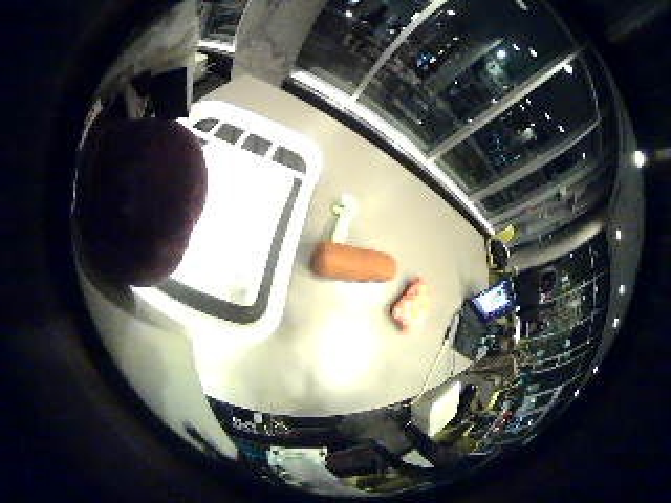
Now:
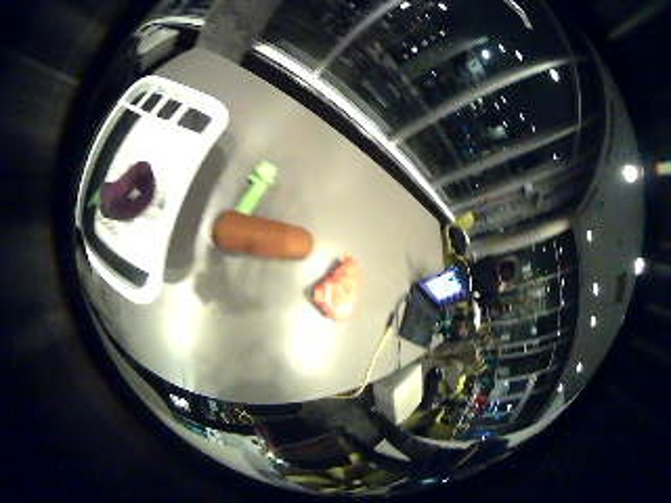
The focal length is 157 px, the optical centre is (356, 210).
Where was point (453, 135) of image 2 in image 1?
[485, 144]
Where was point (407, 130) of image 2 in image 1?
[442, 145]
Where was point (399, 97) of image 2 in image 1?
[429, 112]
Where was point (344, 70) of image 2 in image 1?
[375, 90]
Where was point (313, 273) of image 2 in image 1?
[391, 293]
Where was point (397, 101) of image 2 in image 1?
[428, 117]
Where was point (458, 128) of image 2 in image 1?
[488, 137]
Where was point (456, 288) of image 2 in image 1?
[503, 301]
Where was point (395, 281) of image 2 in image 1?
[451, 298]
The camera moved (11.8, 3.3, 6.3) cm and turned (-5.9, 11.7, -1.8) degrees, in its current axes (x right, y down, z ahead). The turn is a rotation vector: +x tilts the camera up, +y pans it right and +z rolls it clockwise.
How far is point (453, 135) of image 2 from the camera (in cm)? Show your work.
Match in image 1: (485, 144)
Lens distortion: too large to triangulate
Depth by eye ~ 222.2 cm
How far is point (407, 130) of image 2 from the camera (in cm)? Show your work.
Match in image 1: (442, 145)
Lens distortion: too large to triangulate
Depth by eye ~ 186.3 cm
